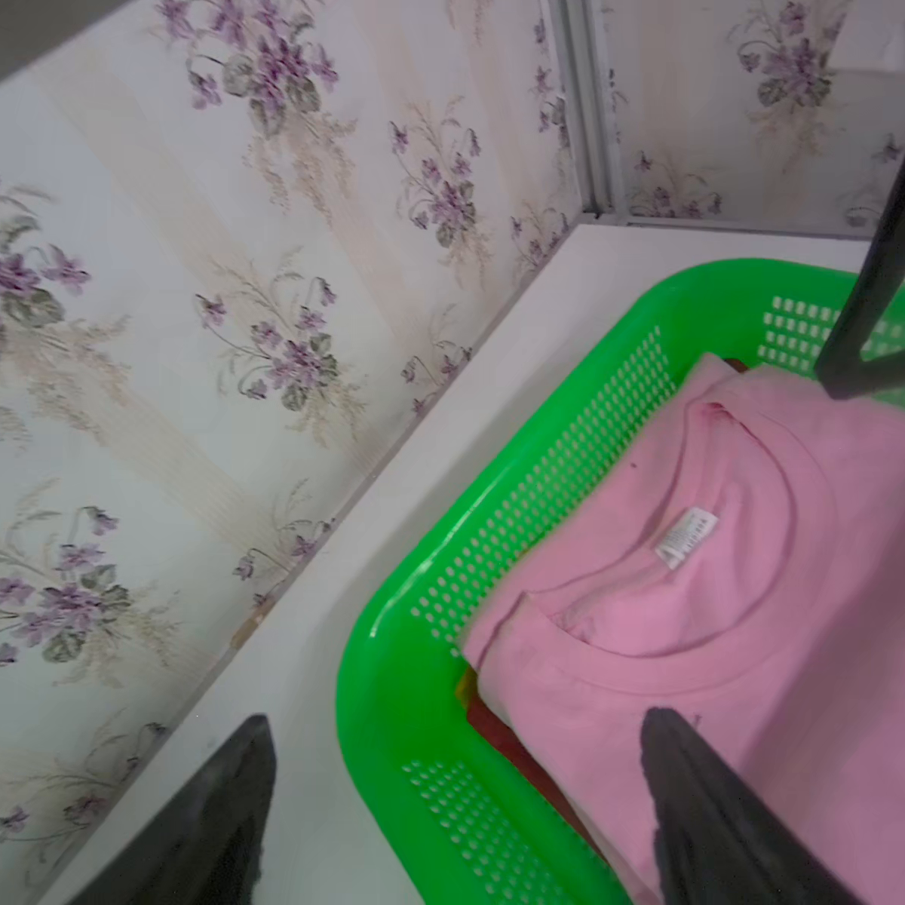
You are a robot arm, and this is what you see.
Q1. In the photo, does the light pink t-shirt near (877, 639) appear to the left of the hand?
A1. No

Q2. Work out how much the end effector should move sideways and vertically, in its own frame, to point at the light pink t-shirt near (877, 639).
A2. 186 millimeters to the right, 87 millimeters down

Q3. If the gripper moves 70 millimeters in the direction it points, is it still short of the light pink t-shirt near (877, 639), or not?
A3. Yes

